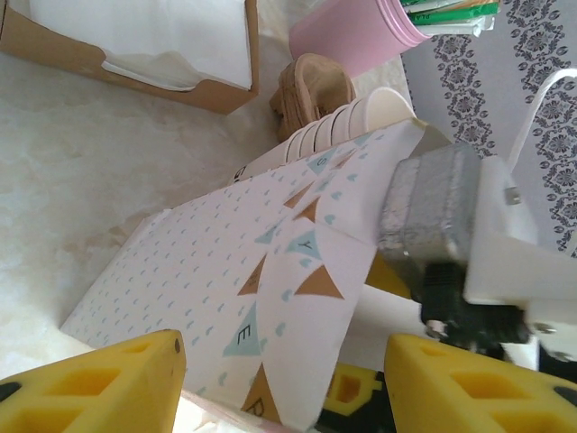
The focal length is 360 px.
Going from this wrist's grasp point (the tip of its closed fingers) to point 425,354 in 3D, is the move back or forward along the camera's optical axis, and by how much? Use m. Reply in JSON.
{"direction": "back", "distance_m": 0.017}

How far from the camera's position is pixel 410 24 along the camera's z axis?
38.8 centimetres

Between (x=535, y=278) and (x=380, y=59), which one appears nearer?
(x=535, y=278)

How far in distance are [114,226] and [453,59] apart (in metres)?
0.70

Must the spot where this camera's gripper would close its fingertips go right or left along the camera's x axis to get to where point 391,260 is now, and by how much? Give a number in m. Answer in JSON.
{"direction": "right", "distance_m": 0.032}

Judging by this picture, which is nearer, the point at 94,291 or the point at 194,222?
the point at 194,222

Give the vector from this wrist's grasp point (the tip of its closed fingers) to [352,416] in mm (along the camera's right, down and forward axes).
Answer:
(25, 40, 39)

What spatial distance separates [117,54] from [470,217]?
0.29 metres

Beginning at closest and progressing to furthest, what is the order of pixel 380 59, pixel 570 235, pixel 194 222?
pixel 194 222 < pixel 380 59 < pixel 570 235

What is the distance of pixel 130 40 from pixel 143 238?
16.2 centimetres

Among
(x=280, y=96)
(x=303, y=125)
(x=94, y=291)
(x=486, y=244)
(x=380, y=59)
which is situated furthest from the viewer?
(x=380, y=59)

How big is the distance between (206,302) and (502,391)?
11.6cm

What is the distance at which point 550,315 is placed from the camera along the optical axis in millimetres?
75

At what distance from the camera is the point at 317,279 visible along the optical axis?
0.11 m

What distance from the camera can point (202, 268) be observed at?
182mm

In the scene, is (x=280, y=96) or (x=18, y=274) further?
(x=280, y=96)

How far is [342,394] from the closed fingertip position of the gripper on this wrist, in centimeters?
6.3

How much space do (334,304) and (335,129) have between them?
181 mm

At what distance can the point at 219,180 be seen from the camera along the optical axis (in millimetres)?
380

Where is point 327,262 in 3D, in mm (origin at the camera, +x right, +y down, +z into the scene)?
(14, 13, 112)

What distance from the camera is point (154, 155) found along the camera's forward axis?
0.34m

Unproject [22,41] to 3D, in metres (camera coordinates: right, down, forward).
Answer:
(-0.189, -0.129, 0.255)

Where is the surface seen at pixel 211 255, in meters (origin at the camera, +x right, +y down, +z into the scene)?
(-0.037, 0.019, 0.185)

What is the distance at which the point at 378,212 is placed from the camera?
0.11m

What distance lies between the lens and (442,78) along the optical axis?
2.362ft

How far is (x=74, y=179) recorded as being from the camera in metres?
0.29

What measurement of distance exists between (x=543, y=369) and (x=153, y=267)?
0.669 feet
